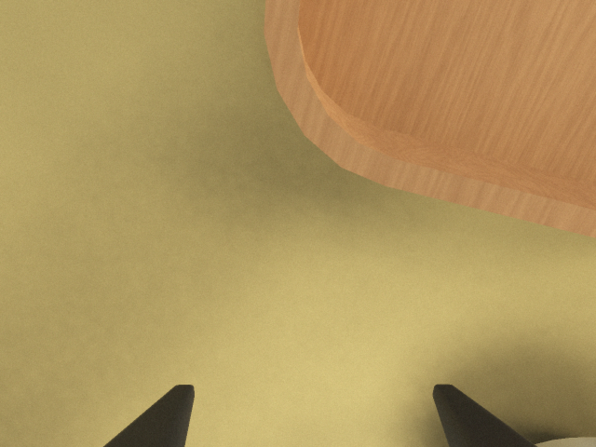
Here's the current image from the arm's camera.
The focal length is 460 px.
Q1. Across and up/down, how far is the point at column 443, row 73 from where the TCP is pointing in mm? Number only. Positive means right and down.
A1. [42, -75]

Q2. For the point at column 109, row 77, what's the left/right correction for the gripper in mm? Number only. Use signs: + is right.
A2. -63

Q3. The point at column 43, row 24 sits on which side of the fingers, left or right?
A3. left

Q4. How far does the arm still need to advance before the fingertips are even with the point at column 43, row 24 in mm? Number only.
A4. 62

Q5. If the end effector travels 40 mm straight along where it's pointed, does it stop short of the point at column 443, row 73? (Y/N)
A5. Y

